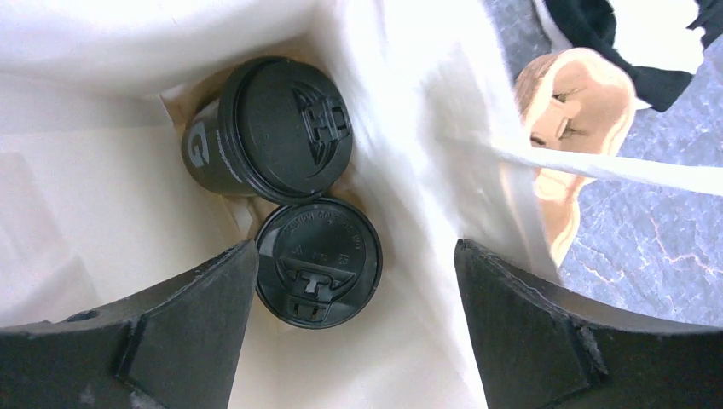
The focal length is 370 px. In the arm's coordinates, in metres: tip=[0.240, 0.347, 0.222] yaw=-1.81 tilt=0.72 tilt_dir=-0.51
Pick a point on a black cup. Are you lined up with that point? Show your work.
Black cup: pixel (267, 138)
Where the gripper would land, going straight down: (324, 204)
Gap right in the picture ≈ -0.034 m
Gap up in the picture ≈ 0.043 m
Picture right, in the arm's axes = (cos(yaw), sin(yaw)) = (cos(-1.81), sin(-1.81)) = (-0.237, -0.972)
Picture up, in the arm's axes = (-sin(yaw), cos(yaw)) = (0.972, -0.237)
Move = gap right × picture right + gap up × picture up = -0.034 × (-0.237, -0.972) + 0.043 × (0.972, -0.237) = (0.050, 0.023) m
Goal = tip + move = (0.240, 0.347) + (0.050, 0.023) = (0.290, 0.370) m
Length of the move = √(0.050² + 0.023²) = 0.055 m
Lined up (within 0.02 m)? 0.055 ≥ 0.02, so no
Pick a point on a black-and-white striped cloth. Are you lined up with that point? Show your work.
Black-and-white striped cloth: pixel (651, 34)
Where the gripper would land, going straight down: (324, 204)
Gap right in the picture ≈ 0.296 m
Gap up in the picture ≈ 0.132 m
Picture right, in the arm's axes = (cos(yaw), sin(yaw)) = (cos(-1.81), sin(-1.81)) = (-0.237, -0.972)
Picture up, in the arm's axes = (-sin(yaw), cos(yaw)) = (0.972, -0.237)
Move = gap right × picture right + gap up × picture up = 0.296 × (-0.237, -0.972) + 0.132 × (0.972, -0.237) = (0.058, -0.319) m
Goal = tip + move = (0.240, 0.347) + (0.058, -0.319) = (0.298, 0.028) m
Length of the move = √(0.058² + (-0.319)²) = 0.324 m
Lined up (within 0.02 m)? 0.324 ≥ 0.02, so no
